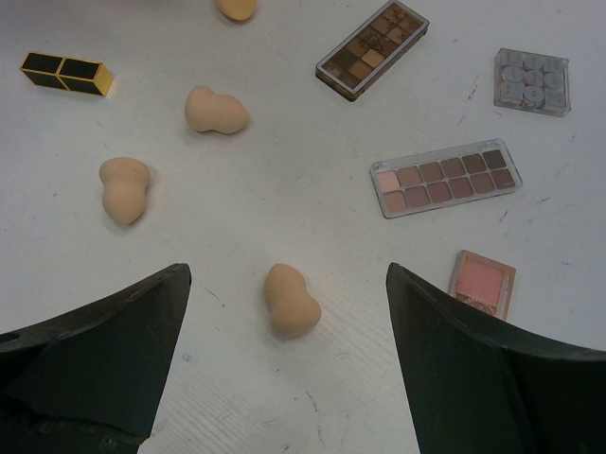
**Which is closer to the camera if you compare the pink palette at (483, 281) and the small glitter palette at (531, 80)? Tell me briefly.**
Going with the pink palette.

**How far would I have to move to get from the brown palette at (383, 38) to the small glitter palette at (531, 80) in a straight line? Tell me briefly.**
Looks like 155 millimetres.

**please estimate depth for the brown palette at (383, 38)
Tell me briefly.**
Maybe 385 millimetres.

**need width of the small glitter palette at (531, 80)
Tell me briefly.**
The small glitter palette at (531, 80): about 73 millimetres.

